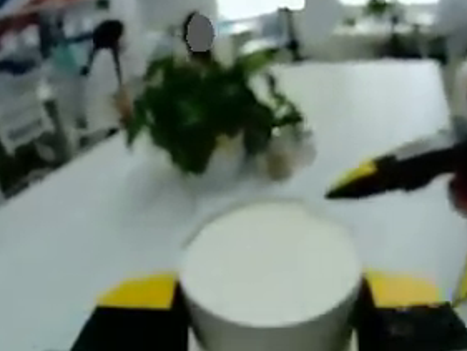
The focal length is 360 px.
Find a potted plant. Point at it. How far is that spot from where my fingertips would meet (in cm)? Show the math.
Where the fingertips would meet: pixel (255, 262), depth ≈ 12.4 cm
Potted plant: pixel (198, 110), depth ≈ 70.3 cm
Forward = object depth - fingertip depth = 70.3 - 12.4 = 57.9 cm
Right of the fingertips ≈ -12.6 cm
Down from the fingertips ≈ -8.0 cm
Straight-line distance = sqrt(forward^2 + right^2 + down^2) = sqrt(57.9^2 + (-12.6)^2 + (-8.0)^2) = 59.8 cm
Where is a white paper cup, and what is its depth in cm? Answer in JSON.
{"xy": [271, 273], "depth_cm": 8.6}
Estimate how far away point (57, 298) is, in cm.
49.7
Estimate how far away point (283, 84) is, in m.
1.668
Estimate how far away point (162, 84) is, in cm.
75.6
